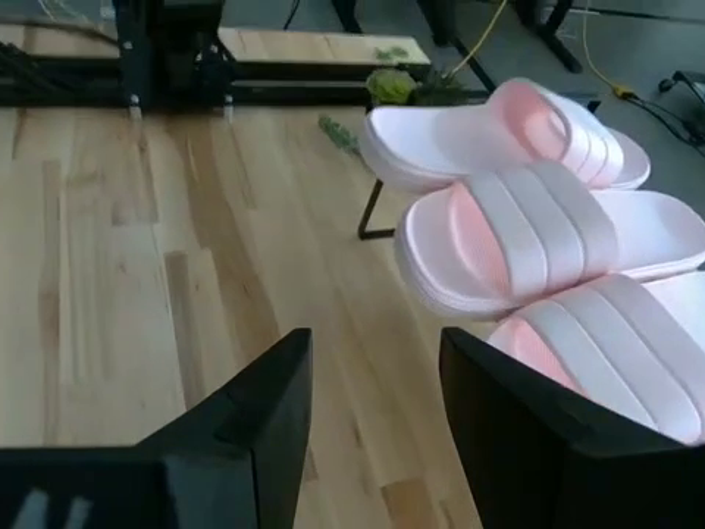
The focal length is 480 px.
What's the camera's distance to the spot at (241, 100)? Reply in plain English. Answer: Around 60 cm.
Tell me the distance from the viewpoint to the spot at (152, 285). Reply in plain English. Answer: Looks like 42 cm.
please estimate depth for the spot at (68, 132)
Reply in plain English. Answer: 51 cm.
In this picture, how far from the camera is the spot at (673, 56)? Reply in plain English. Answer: 329 cm, roughly.
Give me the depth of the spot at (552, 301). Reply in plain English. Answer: 27 cm from the camera.
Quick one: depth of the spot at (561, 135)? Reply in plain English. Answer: Looks like 35 cm.
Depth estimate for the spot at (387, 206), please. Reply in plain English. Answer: Looks like 56 cm.
